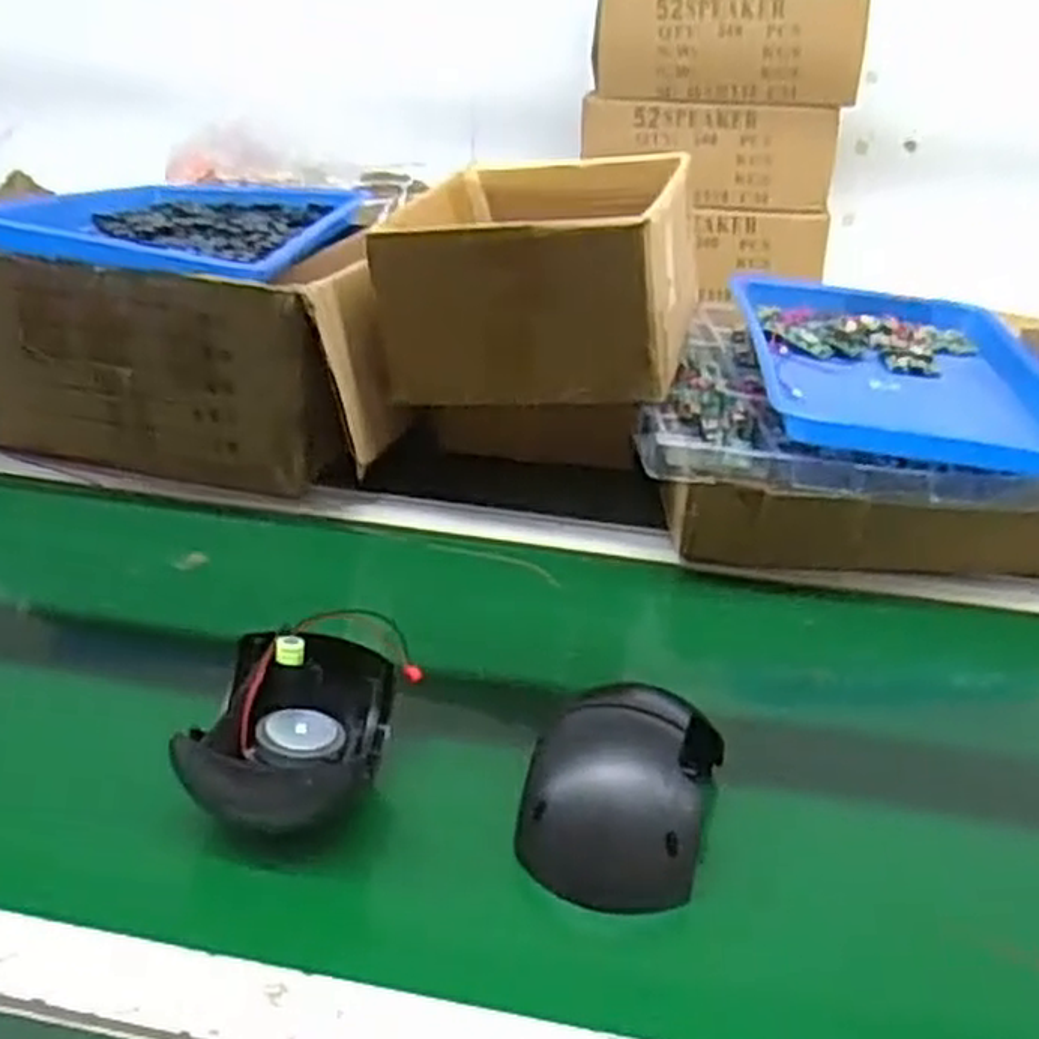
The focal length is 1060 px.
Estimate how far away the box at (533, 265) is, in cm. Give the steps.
Endpoints: (370, 280), (697, 280)
True span ~ 28.8 cm
Span in pixels = 697 - 370 = 327 px
Depth = focal length * true span / span in pixels = 1060 * 28.8 / 327 = 93.4 cm
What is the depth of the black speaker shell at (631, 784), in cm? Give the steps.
Endpoints: (622, 683), (621, 914)
True span ~ 11.6 cm
Span in pixels = sqrt((622 - 621)**2 + (914 - 683)**2) = 231 px
Depth = focal length * true span / span in pixels = 1060 * 11.6 / 231 = 53.2 cm
